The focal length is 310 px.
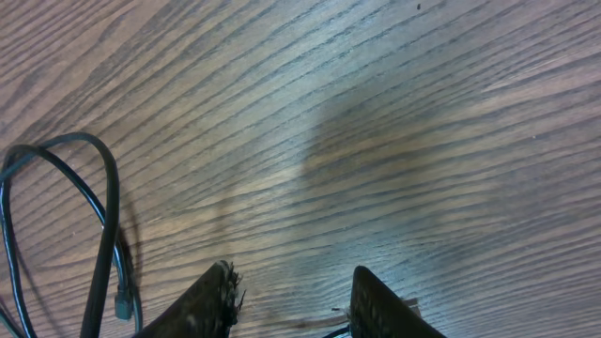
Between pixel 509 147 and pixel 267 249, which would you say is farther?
pixel 267 249

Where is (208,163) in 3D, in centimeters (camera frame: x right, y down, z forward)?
(-5.4, -0.2, 18.5)

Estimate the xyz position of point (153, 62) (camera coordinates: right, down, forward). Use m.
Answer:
(-0.085, -0.062, 0.179)

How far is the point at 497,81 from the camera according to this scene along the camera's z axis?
147mm

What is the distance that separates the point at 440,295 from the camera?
0.572 ft

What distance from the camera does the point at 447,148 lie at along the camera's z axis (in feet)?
0.52

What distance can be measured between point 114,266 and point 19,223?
3.23 inches

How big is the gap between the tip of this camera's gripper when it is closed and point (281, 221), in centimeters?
9.0

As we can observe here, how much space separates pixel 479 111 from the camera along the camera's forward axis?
0.495 ft

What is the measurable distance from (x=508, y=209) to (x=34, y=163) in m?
0.30

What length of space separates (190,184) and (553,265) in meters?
0.21

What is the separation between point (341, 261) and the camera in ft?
0.60

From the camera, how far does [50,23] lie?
0.612ft

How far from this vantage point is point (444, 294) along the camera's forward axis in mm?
174

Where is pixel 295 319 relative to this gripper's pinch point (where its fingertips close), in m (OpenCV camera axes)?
(-0.001, 0.064, 0.101)

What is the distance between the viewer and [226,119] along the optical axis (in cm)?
17.7

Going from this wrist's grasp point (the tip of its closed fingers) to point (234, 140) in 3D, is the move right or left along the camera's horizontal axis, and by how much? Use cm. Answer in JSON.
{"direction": "left", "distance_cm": 3.7}

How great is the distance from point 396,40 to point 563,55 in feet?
0.25

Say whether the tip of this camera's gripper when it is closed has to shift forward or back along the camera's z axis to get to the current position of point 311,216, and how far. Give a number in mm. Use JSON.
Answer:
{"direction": "forward", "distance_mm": 85}

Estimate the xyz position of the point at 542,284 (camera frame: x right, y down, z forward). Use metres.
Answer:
(0.132, 0.063, 0.162)

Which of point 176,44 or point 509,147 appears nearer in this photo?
point 509,147

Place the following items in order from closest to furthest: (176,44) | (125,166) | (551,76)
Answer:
1. (551,76)
2. (176,44)
3. (125,166)

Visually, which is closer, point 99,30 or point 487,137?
point 487,137

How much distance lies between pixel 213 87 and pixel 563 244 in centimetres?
20.6

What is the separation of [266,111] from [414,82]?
0.08 m

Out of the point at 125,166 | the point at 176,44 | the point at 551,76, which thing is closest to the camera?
the point at 551,76

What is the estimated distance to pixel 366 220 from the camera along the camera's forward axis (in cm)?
17.4
